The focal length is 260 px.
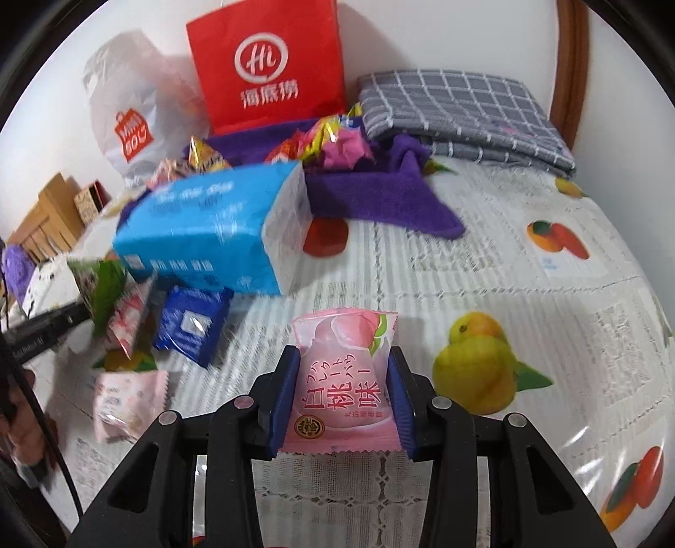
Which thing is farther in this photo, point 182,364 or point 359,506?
point 182,364

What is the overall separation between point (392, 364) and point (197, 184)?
7.36 inches

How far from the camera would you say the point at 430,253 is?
18.2 cm

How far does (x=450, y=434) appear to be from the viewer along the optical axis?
0.196ft

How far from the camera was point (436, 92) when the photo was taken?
1.055ft

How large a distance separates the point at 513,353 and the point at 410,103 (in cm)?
34.2

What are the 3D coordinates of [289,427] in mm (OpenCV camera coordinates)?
(-21, 54, 88)

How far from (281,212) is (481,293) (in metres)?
0.139

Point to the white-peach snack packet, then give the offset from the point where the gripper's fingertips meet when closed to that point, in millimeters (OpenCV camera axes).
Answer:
[344,379], offset (0, 0, -30)

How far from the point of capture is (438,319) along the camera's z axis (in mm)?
147

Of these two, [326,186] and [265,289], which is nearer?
[265,289]

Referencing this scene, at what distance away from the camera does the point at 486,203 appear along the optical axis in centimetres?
22.0

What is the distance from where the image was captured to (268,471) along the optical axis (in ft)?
0.323

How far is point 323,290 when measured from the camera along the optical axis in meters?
0.169

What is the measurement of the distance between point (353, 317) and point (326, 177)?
0.126 m

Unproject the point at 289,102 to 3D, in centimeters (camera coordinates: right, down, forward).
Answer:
(-8.1, -28.0, 31.6)

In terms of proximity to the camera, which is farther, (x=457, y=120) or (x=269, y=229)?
(x=457, y=120)

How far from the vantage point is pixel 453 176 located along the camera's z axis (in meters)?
0.253
